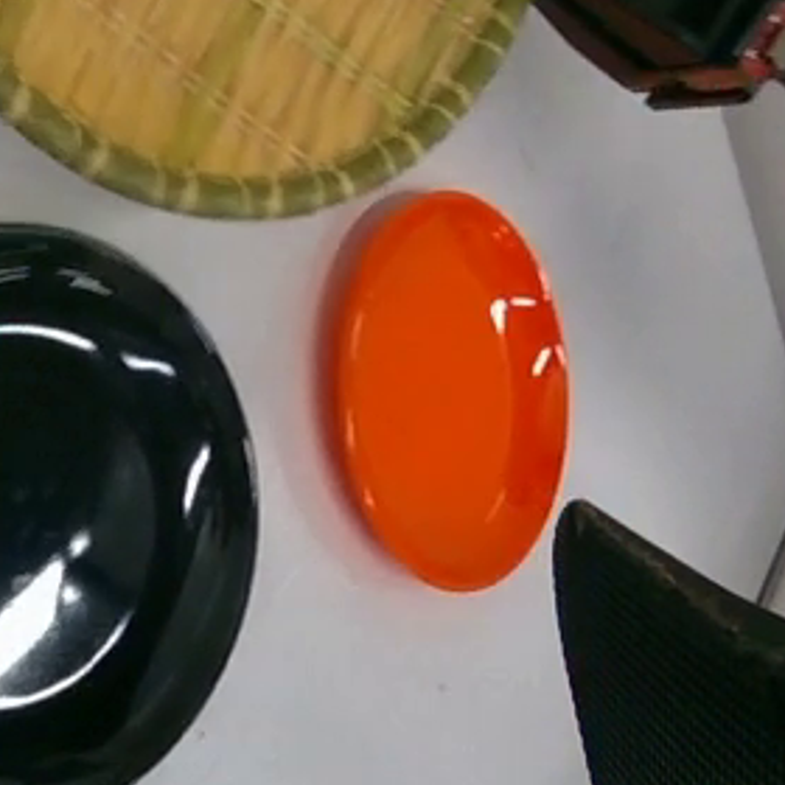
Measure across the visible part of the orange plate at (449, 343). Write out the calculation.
Actual span ≈ 14.8 cm
Opposite edges: (452, 194), (452, 590)
Span in pixels = 590 − 194 = 396 px
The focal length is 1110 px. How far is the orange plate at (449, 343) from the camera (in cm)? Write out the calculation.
Distance = focal length × actual span / span in pixels = 1110 × 14.8 / 396 = 41.5 cm
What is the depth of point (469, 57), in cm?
27.7
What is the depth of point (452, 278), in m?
0.432
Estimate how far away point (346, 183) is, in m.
0.260
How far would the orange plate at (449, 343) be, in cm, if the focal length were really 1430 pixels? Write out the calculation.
Distance = focal length × actual span / span in pixels = 1430 × 14.8 / 396 = 53.4 cm
